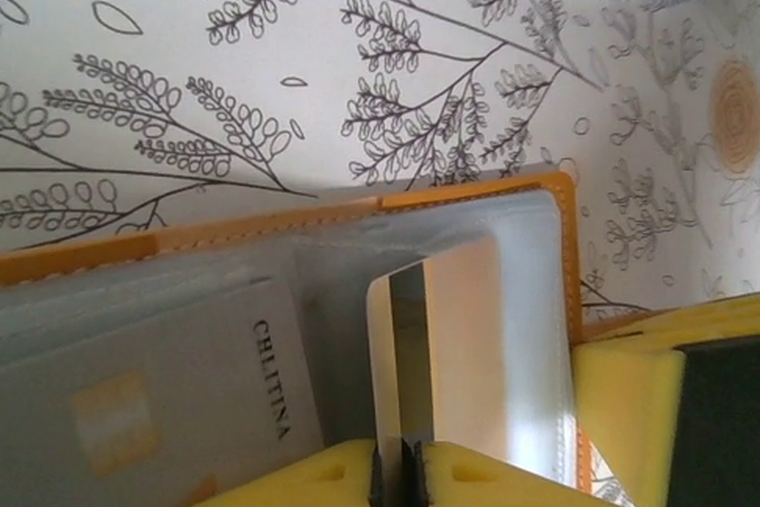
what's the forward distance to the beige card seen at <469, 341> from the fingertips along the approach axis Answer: Estimated 1.3 in.
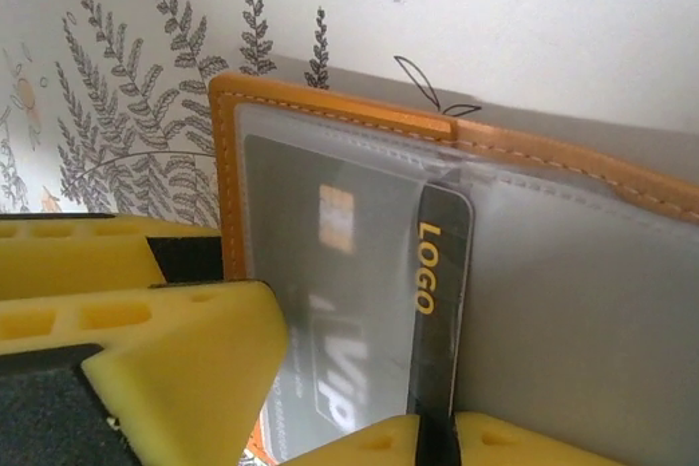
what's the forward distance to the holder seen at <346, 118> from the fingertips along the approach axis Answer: Estimated 0.9 in.
